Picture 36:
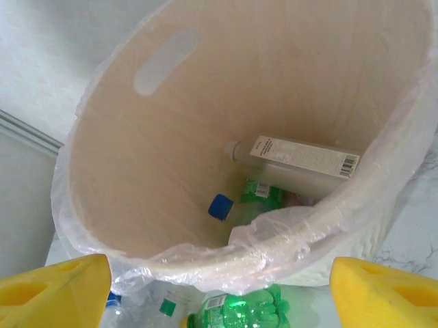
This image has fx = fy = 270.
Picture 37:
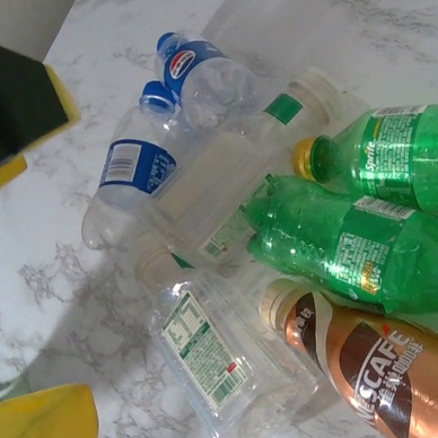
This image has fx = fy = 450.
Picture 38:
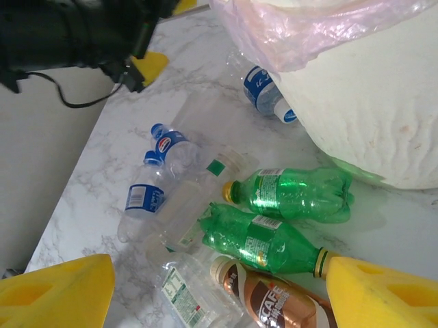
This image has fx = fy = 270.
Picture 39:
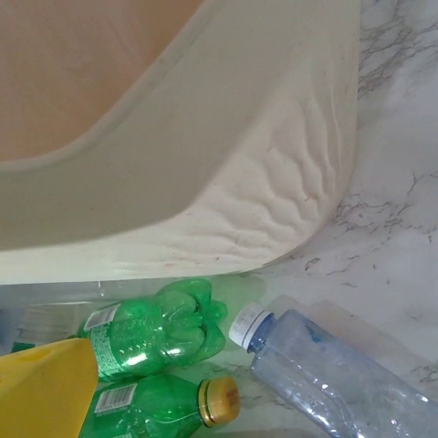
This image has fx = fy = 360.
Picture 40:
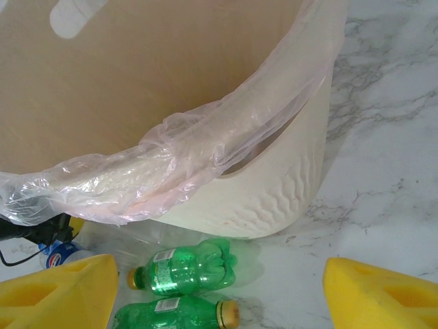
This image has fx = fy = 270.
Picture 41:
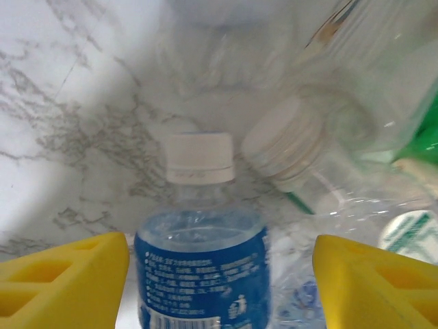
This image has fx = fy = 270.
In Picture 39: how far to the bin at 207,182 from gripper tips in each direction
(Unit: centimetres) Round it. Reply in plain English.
Travel 2 cm left, 4 cm up and 2 cm forward.
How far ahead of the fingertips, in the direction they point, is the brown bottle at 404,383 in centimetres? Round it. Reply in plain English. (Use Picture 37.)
9 cm in the pointing direction.
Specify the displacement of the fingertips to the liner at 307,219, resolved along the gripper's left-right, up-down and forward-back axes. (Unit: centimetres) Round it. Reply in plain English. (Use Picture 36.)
3 cm right, 1 cm up and 2 cm forward from the fingertips.
